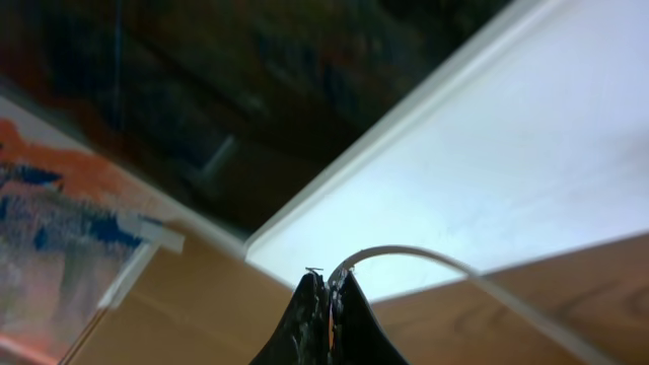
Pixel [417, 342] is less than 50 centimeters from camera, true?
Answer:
No
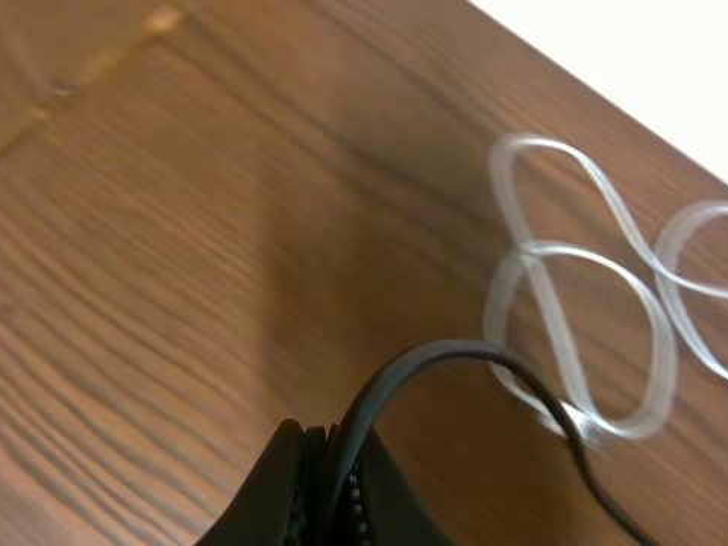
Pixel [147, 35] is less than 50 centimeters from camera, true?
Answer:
Yes
